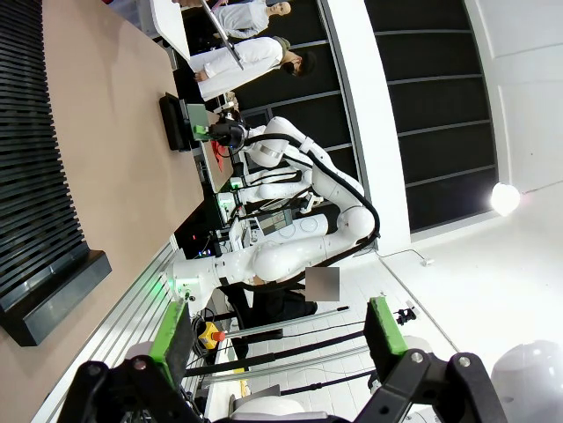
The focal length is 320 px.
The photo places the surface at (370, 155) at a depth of 4.53 metres.
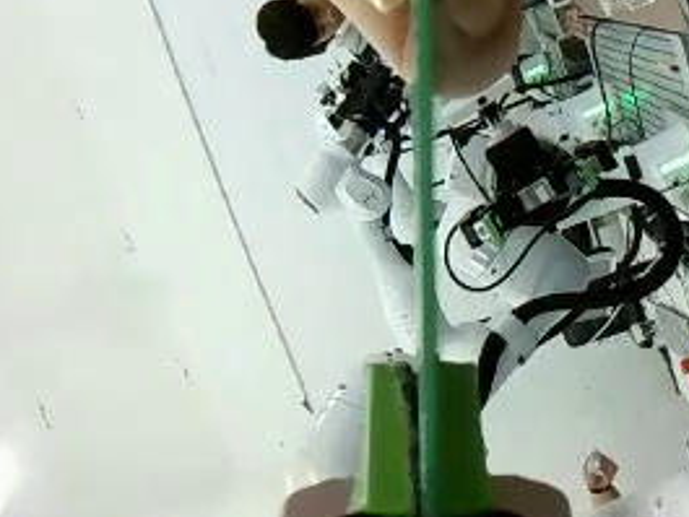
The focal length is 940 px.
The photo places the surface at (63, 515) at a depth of 5.69 metres.
